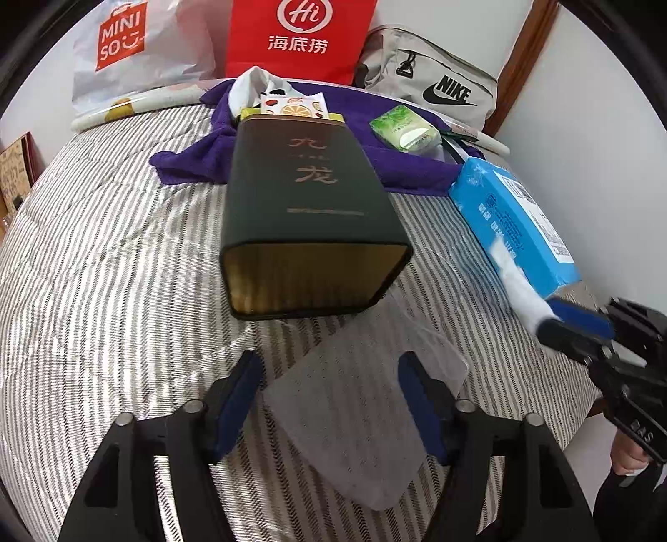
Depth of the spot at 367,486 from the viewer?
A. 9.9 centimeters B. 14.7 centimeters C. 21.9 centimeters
A.
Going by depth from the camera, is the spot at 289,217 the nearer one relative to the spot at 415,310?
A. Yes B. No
A.
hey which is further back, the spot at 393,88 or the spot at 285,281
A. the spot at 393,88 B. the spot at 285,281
A.
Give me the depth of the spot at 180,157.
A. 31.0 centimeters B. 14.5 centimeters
B.
